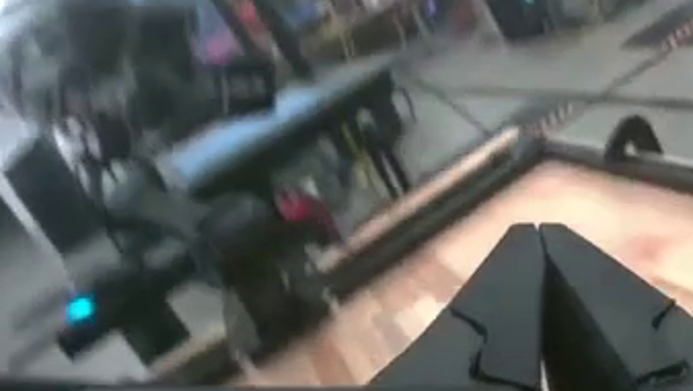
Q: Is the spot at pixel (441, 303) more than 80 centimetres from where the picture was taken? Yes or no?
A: No.
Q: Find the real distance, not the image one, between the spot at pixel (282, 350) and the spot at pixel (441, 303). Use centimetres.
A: 19.4 centimetres.
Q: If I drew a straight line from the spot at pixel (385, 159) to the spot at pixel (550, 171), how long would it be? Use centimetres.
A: 89.4 centimetres.
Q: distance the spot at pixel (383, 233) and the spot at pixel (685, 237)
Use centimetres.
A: 39.2 centimetres.
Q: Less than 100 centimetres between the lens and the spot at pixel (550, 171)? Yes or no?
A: Yes.
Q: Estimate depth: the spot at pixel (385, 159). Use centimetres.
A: 164.1 centimetres.
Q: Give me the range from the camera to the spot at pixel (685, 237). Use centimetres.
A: 50.8 centimetres.
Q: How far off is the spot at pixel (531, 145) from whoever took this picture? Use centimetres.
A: 80.6 centimetres.
